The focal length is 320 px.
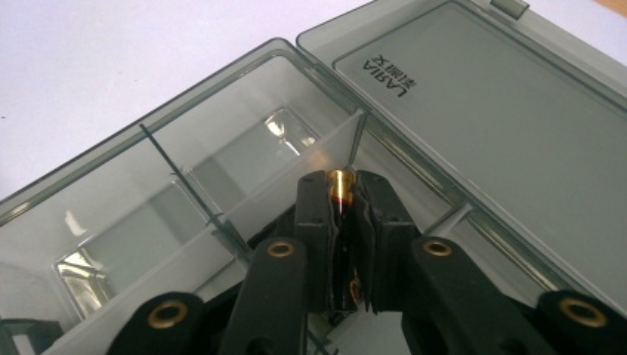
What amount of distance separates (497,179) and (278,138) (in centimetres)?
10.7

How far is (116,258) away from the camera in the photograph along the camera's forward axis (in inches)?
5.28

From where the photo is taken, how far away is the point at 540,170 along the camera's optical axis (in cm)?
15.3

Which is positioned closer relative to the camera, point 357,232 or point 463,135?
point 357,232

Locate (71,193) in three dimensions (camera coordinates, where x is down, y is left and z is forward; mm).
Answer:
(5, 84, 111)

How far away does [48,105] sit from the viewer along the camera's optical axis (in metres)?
0.166

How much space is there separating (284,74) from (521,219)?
0.407ft

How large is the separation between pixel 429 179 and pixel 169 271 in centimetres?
9.0

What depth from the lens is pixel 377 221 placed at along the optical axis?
76 mm

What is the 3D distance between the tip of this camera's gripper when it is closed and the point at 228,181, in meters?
0.061

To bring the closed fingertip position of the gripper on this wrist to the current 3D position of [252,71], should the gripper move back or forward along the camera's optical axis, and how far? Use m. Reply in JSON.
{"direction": "forward", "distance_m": 0.019}

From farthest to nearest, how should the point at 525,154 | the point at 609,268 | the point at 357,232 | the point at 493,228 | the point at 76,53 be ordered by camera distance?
the point at 76,53
the point at 525,154
the point at 609,268
the point at 493,228
the point at 357,232

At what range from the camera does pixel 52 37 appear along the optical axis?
0.609 feet

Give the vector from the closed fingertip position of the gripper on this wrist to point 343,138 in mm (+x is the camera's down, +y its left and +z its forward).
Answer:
(-21, -2, 4)

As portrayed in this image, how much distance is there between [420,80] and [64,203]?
171mm

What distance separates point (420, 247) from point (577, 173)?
0.446ft

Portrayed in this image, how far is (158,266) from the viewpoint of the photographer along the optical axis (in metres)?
0.094

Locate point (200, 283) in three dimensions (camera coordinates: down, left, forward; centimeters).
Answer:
(4.2, 4.5, 12.7)

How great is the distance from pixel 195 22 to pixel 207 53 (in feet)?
0.088

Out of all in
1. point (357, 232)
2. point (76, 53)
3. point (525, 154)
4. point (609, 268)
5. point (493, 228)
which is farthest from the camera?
point (76, 53)

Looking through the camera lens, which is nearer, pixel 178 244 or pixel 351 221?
pixel 351 221

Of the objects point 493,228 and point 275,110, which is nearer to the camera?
point 493,228

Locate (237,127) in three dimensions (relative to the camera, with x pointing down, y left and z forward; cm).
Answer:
(-2.4, 3.6, 15.3)

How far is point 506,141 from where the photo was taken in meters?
0.160

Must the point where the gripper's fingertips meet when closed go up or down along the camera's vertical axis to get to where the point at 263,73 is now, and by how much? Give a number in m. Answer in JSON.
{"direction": "up", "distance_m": 0.051}

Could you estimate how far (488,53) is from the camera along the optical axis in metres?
0.184

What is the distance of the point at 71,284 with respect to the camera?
129 mm
